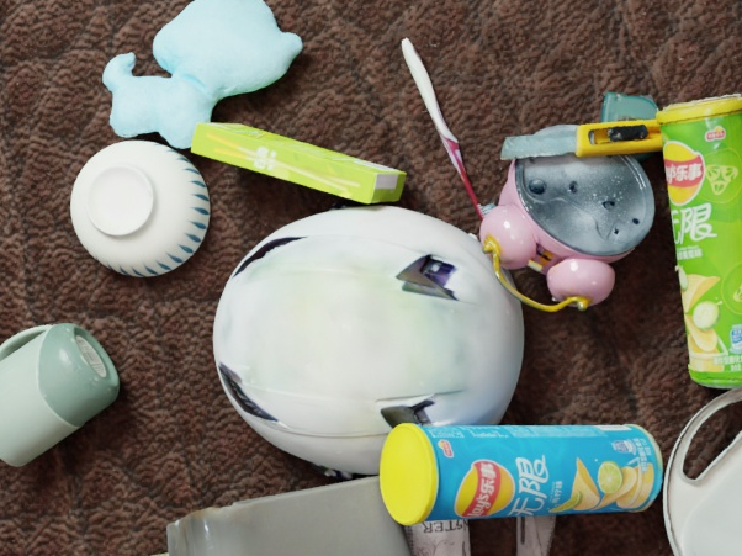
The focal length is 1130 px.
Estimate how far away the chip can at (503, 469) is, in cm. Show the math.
Opposite edges: (379, 474), (661, 474)
Physical size across the view ~ 21.0 cm
Size in the image = 661 - 379 = 282 px
Depth = focal length * physical size / size in the image = 1130 * 21.0 / 282 = 84.1 cm
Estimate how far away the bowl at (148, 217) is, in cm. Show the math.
Opposite edges: (69, 208), (210, 208)
Physical size across the view ~ 11.8 cm
Size in the image = 210 - 69 = 141 px
Depth = focal length * physical size / size in the image = 1130 * 11.8 / 141 = 94.6 cm
